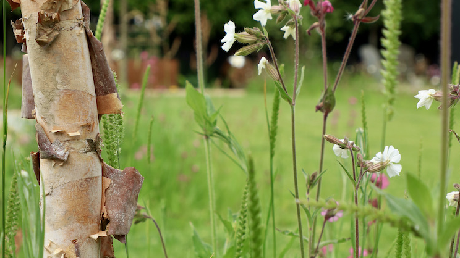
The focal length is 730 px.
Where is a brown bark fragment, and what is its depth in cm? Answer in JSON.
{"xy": [103, 78], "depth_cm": 73.9}
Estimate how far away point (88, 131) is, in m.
0.708
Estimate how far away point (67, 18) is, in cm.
69.5
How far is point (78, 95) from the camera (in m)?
0.704
